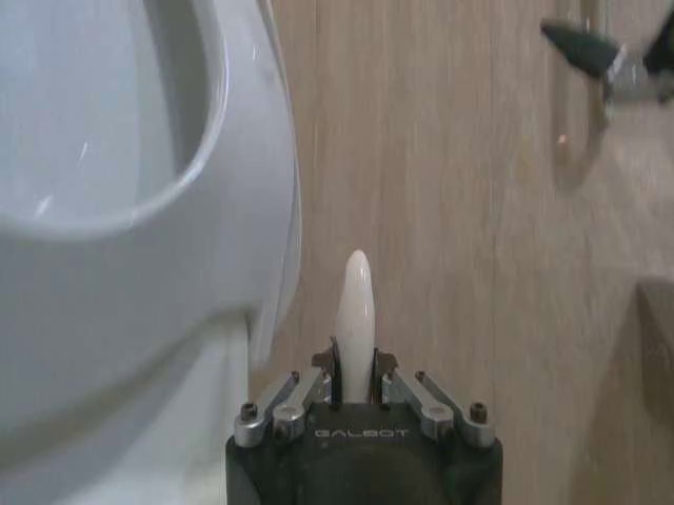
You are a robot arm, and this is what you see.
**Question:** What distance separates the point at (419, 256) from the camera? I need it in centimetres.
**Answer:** 55.0 cm

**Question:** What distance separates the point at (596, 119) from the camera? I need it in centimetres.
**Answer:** 46.3 cm

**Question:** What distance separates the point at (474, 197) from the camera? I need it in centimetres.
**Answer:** 52.1 cm

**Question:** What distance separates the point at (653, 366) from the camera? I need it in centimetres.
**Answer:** 42.9 cm

